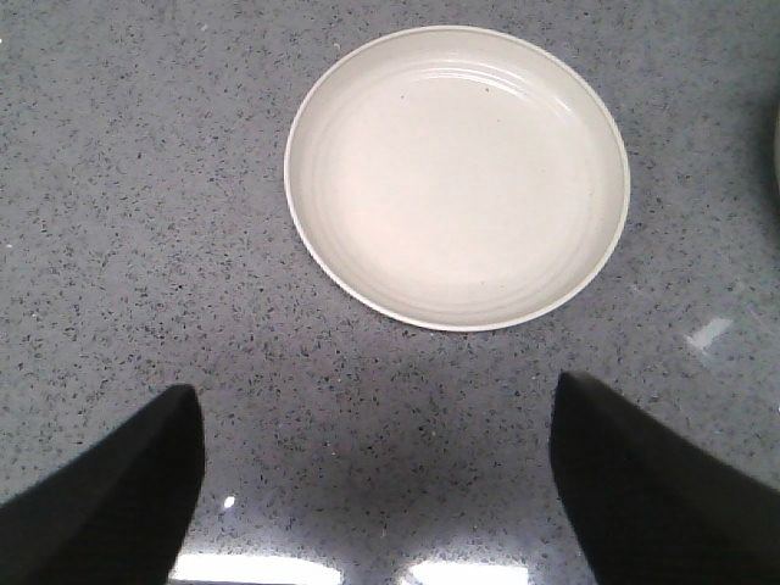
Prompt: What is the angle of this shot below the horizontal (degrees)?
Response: approx. 71°

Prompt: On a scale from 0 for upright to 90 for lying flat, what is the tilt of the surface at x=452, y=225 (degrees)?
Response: approx. 89°

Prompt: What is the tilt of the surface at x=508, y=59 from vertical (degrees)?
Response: approx. 54°

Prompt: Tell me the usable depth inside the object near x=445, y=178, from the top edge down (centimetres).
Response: approx. 2cm

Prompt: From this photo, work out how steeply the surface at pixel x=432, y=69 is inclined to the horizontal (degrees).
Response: approx. 26°

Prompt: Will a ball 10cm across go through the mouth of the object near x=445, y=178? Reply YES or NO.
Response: YES

